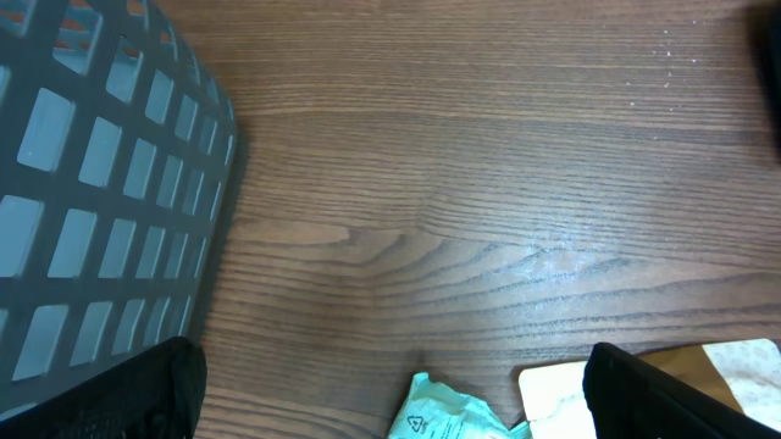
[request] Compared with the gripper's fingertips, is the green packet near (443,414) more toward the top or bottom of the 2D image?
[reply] bottom
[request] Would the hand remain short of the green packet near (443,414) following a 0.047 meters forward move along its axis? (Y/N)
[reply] Y
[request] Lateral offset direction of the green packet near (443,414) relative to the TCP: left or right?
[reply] right
